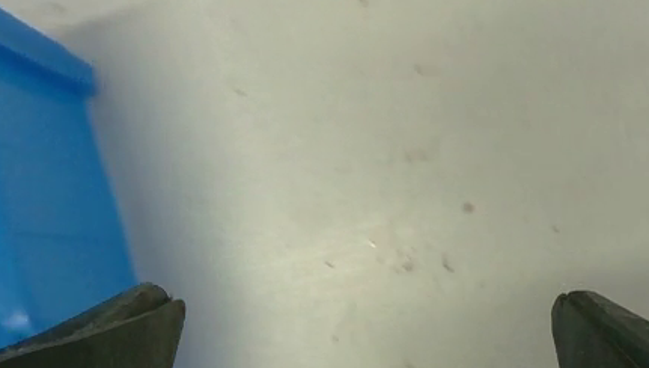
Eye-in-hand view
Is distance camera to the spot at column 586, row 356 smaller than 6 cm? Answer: No.
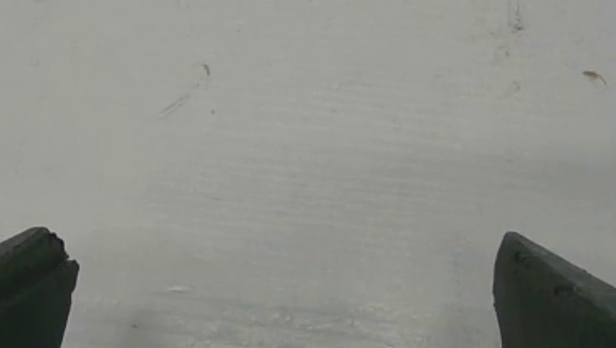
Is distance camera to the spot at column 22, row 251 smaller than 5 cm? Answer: No.
